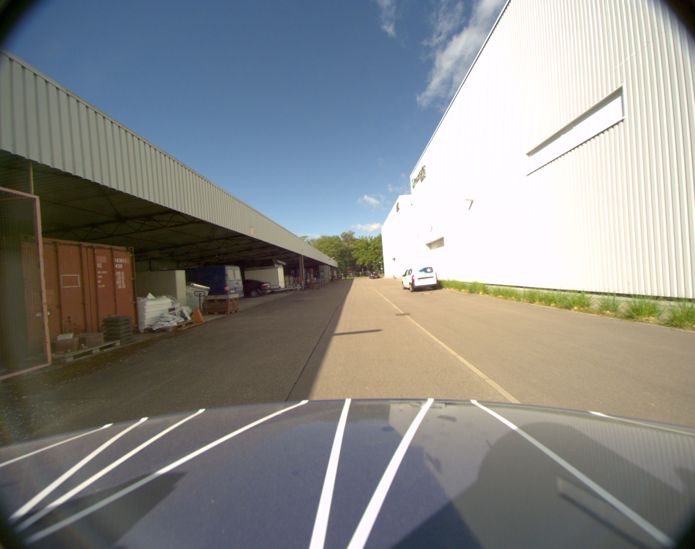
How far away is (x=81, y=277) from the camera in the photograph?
233 inches

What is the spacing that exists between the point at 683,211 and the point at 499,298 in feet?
17.6

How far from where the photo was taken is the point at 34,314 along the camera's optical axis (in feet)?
16.4

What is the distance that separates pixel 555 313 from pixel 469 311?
2.57 meters

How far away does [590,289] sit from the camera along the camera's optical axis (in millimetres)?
8904

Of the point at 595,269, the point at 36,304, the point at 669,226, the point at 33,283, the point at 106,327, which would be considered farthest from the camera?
the point at 595,269

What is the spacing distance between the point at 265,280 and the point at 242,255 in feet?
38.0

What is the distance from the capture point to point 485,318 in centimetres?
812

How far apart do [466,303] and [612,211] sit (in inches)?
223

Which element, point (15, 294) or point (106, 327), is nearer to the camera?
point (15, 294)

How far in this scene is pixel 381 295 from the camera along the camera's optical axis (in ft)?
61.4

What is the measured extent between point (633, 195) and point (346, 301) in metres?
11.8

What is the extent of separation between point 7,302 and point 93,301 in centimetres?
145

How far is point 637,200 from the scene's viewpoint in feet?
23.8

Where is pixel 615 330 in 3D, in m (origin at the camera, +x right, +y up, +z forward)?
(6.01, -1.21, 5.50)

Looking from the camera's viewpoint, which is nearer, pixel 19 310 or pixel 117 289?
pixel 19 310

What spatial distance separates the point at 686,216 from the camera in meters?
6.22

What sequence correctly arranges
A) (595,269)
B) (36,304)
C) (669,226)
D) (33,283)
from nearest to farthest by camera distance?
1. (33,283)
2. (36,304)
3. (669,226)
4. (595,269)

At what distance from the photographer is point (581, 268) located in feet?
30.2

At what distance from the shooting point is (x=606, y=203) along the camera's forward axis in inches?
321

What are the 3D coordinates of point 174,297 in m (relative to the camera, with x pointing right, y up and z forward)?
(-6.79, -0.77, 9.49)

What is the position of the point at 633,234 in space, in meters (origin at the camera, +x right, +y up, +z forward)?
(8.64, 1.30, 7.39)

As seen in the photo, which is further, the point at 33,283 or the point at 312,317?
the point at 312,317
